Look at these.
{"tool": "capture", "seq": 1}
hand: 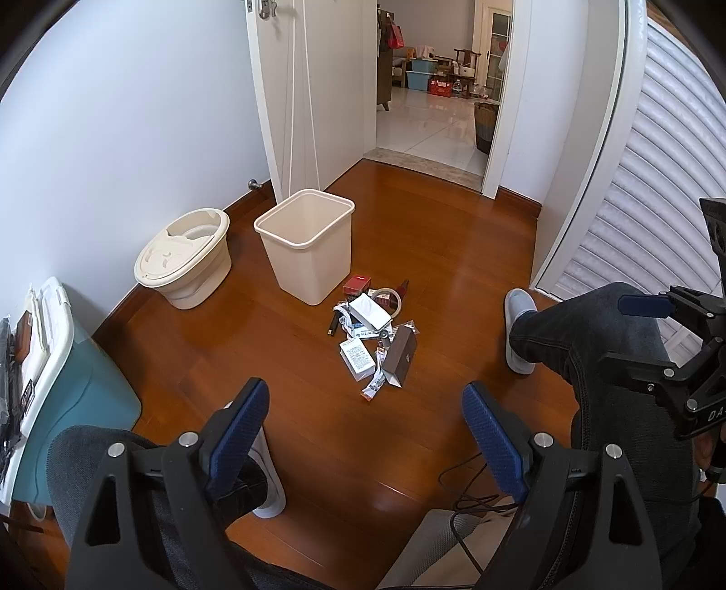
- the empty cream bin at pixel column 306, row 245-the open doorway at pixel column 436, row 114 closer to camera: the empty cream bin
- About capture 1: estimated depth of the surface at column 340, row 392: 67.9cm
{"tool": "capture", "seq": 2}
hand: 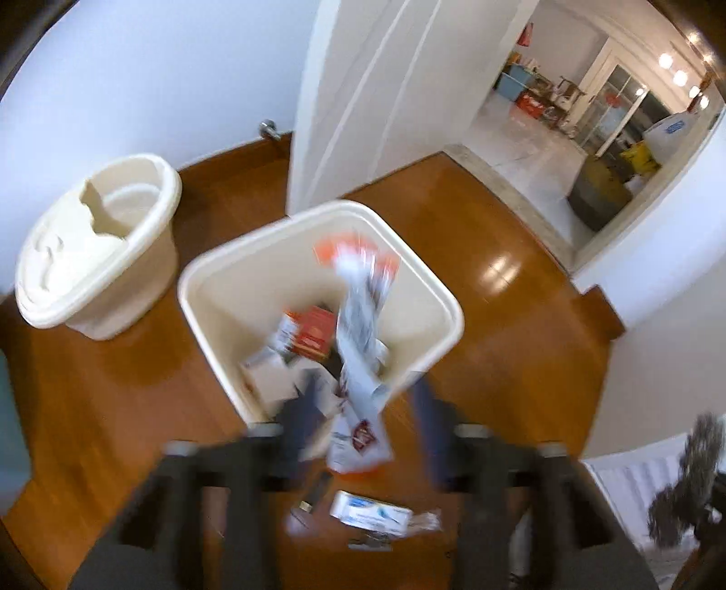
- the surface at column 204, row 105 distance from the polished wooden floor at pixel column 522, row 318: 96.6cm
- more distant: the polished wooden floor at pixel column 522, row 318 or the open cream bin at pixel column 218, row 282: the polished wooden floor
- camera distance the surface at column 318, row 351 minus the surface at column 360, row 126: -7.6cm
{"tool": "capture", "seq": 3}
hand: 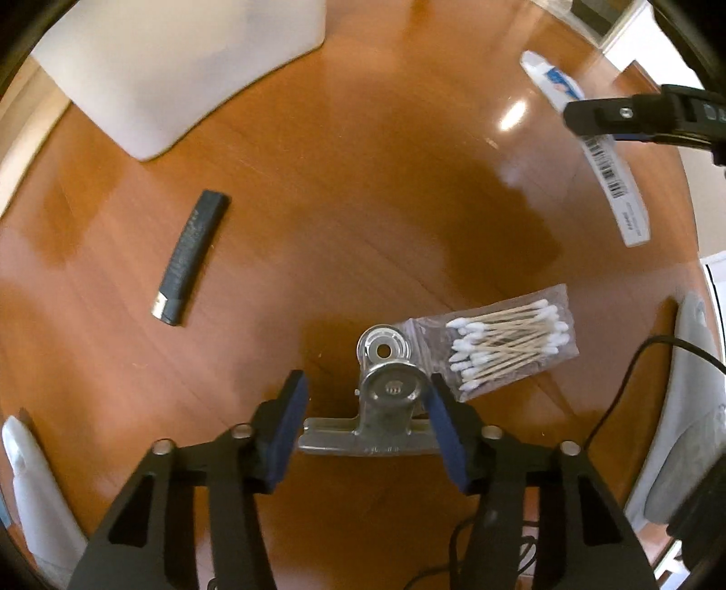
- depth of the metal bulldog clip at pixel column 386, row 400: 10.7cm
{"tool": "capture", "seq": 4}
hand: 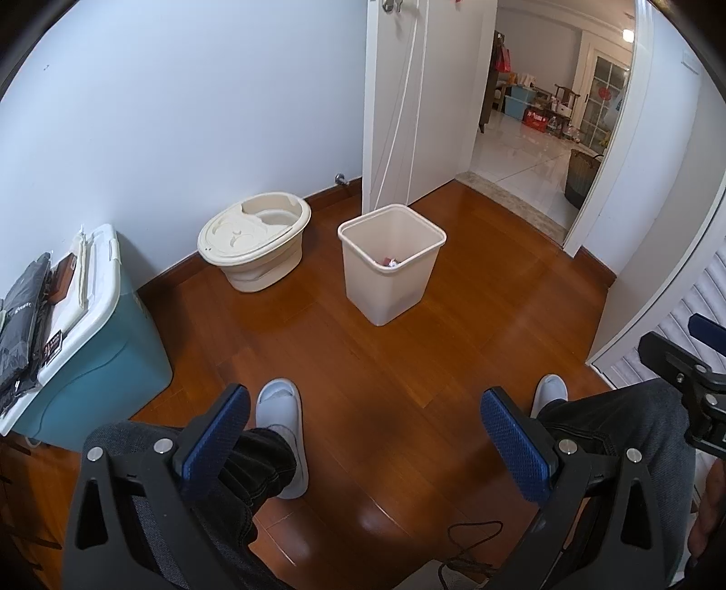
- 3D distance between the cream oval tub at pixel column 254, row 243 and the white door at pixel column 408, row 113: 70.6cm
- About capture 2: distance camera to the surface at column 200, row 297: 25.4cm
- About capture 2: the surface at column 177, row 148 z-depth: 46.6cm
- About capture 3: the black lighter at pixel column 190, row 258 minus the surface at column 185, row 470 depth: 6.7cm
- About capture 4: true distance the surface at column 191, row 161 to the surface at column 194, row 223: 22.8cm
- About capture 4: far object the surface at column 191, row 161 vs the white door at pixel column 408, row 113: the white door at pixel column 408, row 113
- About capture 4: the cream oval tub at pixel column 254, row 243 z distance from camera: 75.1cm
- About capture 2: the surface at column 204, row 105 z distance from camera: 42.7cm
